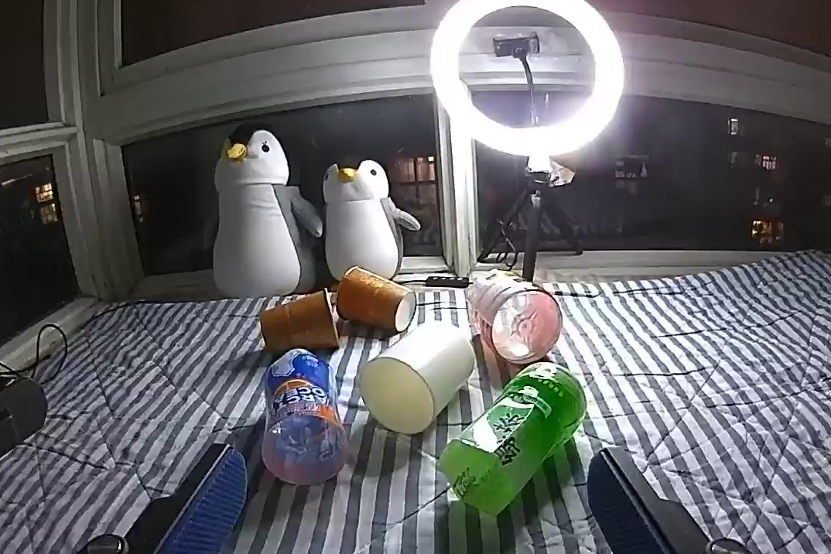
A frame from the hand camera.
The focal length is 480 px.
Q1. After rotating the image 180 degrees, would the green cup @ (x=508, y=436) be shown higher than the pink cup @ (x=512, y=315)?
A1. Yes.

Q2. If the picture were rotated 90 degrees to the right, would the green cup @ (x=508, y=436) sit above or below the blue-orange cup @ (x=303, y=415)?
A2. Below.

